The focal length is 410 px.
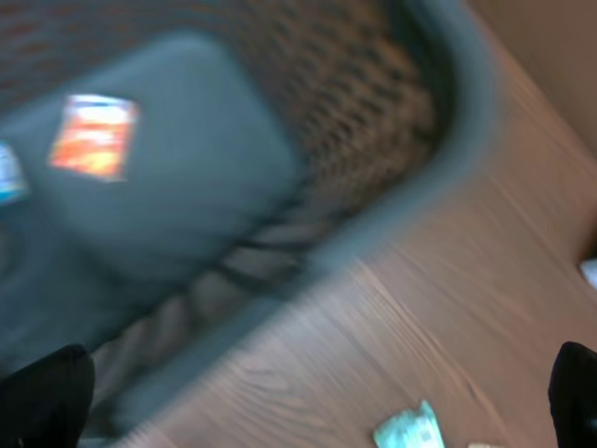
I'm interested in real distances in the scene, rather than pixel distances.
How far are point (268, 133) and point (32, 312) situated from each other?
11.36 inches

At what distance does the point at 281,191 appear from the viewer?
438 millimetres

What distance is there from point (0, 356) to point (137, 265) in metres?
0.139

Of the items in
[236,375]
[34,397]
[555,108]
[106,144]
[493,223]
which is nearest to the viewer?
[34,397]

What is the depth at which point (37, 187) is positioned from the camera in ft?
1.280

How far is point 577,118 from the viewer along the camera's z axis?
0.581 meters

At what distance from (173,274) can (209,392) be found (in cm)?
13.7

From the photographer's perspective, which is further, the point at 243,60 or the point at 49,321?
the point at 243,60

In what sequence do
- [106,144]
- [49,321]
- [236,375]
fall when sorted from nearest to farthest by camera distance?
[49,321], [106,144], [236,375]

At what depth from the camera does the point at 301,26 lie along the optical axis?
31.2 cm

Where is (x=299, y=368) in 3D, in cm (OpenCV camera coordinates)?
(0.1, 16.4, 45.6)

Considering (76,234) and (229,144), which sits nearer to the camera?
(76,234)

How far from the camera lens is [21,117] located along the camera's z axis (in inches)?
15.48

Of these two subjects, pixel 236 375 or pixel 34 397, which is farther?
pixel 236 375

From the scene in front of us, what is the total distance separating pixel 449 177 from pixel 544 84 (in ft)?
1.675

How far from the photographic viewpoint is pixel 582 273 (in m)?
0.557

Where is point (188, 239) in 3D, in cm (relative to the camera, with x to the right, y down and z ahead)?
(-11.2, 1.6, 41.4)

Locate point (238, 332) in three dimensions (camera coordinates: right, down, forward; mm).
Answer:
(-26, 47, 177)

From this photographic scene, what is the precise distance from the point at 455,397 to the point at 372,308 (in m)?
0.156

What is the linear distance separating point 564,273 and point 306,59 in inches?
18.54

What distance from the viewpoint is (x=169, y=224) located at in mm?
412

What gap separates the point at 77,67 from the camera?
0.395m

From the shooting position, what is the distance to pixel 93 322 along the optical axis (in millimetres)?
386
